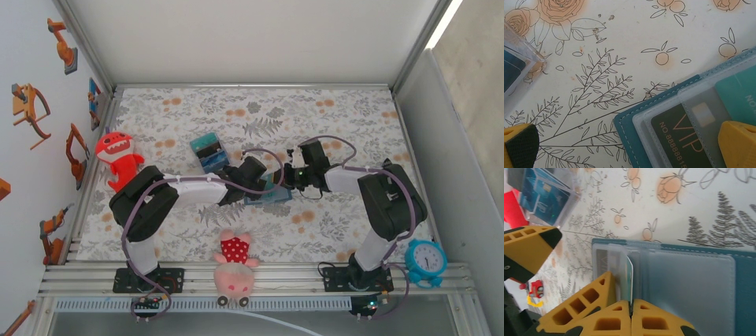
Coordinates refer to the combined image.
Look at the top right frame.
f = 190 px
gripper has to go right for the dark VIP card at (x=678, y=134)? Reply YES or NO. YES
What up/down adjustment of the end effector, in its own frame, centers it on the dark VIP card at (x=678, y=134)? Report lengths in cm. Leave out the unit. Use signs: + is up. -0.5
